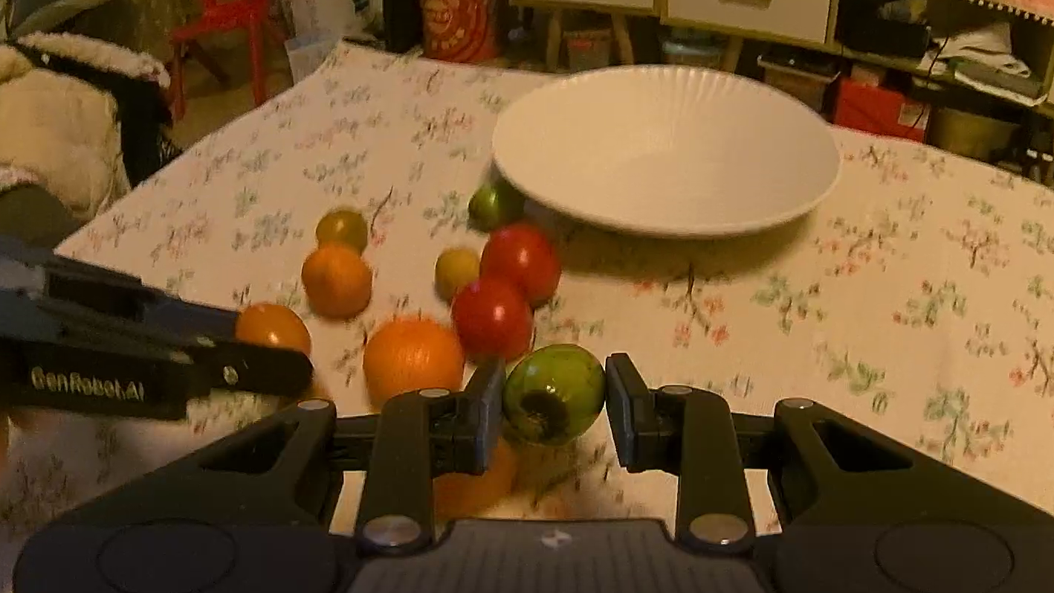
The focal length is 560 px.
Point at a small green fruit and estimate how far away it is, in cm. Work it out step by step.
Location: (554, 391)
Opposite edges: (553, 344), (553, 447)
Span in the image = 447 − 344 = 103 px
Actual span ≈ 2.5 cm
Distance from the camera = focal length × actual span / span in the image = 560 × 2.5 / 103 = 13.6 cm
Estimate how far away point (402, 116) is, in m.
0.448
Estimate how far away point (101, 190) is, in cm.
44.8
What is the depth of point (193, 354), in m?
0.125
